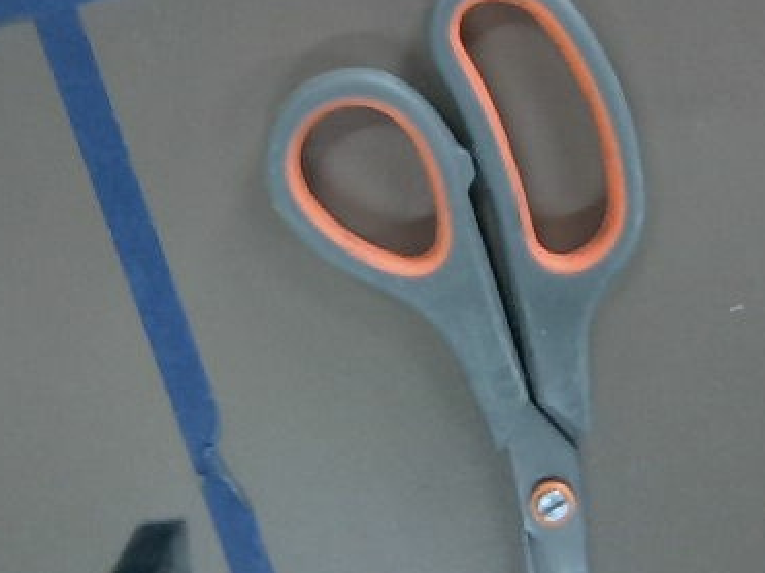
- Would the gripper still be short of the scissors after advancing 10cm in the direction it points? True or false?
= false
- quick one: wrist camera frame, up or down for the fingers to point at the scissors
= up
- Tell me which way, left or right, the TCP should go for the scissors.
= right
